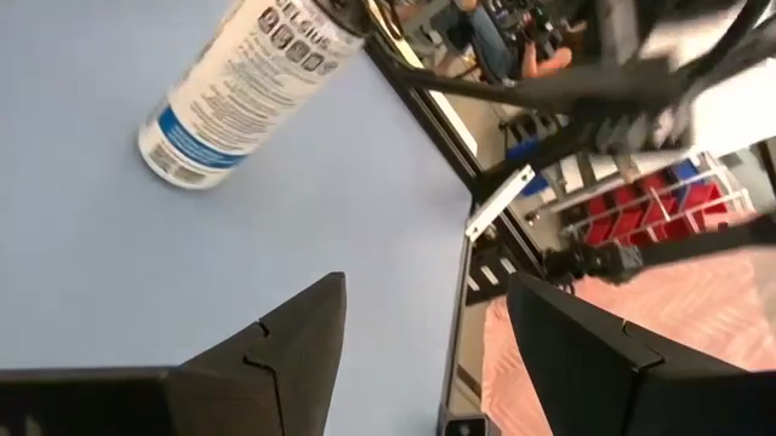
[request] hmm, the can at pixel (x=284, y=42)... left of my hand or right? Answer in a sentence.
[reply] In the photo, the can at pixel (x=284, y=42) is found to the left of the gripper.
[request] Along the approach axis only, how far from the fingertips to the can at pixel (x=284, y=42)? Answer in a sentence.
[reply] Ignoring sideways offset, the can at pixel (x=284, y=42) is ahead of the fingertips along the approach axis by 0.098 metres.
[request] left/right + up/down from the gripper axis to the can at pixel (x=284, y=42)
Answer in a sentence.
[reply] The alignment correction needed for the can at pixel (x=284, y=42) in the gripper's frame is 0.059 metres left and 0.071 metres up.
